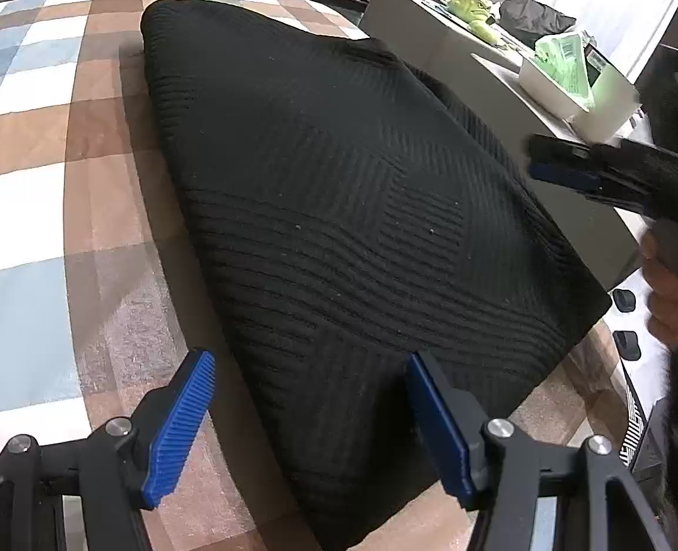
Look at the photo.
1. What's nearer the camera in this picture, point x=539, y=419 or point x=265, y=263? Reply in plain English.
Point x=265, y=263, it seems.
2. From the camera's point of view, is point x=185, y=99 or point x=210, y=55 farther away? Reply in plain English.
I think point x=210, y=55.
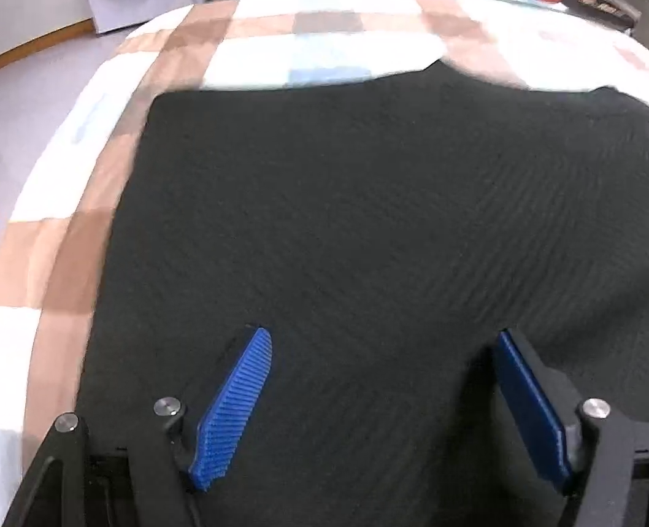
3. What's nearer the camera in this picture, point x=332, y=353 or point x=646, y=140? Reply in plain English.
Point x=332, y=353, it seems.
